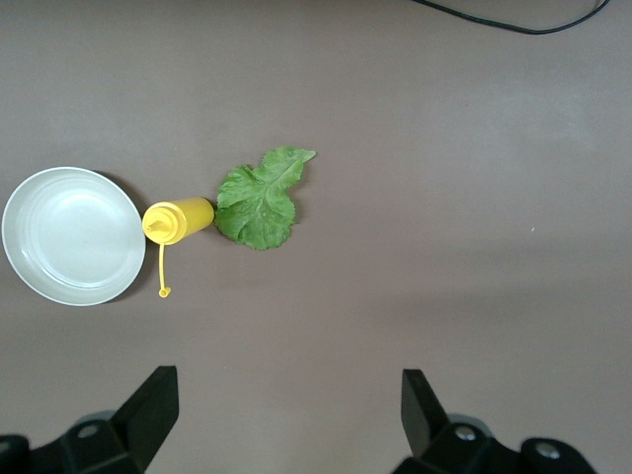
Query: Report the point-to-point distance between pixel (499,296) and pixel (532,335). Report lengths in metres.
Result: 0.086
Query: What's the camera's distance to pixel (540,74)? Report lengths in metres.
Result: 0.528
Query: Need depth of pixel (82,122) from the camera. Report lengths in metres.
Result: 0.530
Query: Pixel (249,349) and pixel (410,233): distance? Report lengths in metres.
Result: 0.301
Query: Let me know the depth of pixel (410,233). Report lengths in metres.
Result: 0.562
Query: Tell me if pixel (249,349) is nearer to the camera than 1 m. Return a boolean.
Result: True
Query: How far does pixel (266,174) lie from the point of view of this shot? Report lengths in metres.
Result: 0.532
